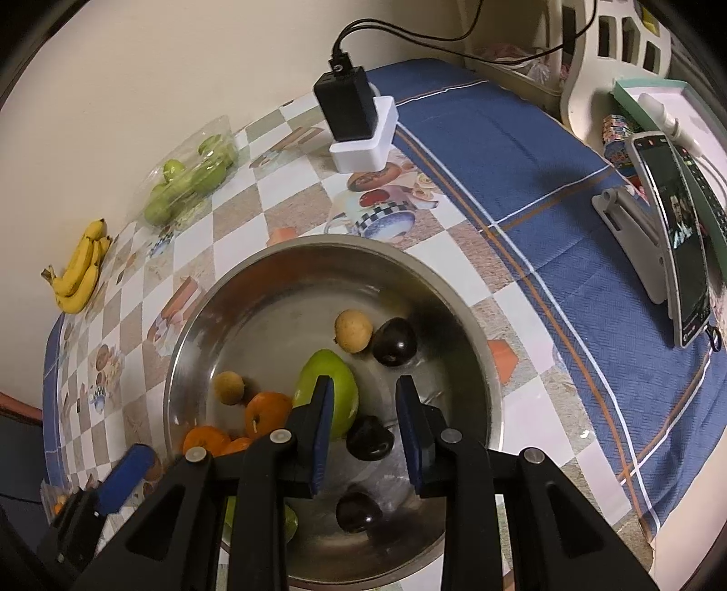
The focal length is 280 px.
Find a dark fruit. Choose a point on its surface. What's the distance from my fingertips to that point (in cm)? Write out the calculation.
Where the fingertips would meet: pixel (364, 389), depth: about 12.9 cm
Dark fruit: pixel (395, 341), depth: about 15.7 cm
Ahead = object depth - fingertip depth = 15.7 - 12.9 = 2.8 cm
Right of the fingertips: about 1.7 cm
Down from the fingertips: about -2.0 cm
Total distance = sqrt(ahead^2 + right^2 + down^2) = sqrt(2.8^2 + 1.7^2 + (-2.0)^2) = 3.8 cm
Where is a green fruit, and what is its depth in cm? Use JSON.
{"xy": [324, 362], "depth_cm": 15.3}
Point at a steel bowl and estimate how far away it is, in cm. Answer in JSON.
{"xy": [268, 314], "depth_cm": 20.9}
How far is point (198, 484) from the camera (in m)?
0.055
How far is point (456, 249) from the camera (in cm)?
18.9
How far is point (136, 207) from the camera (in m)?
0.375
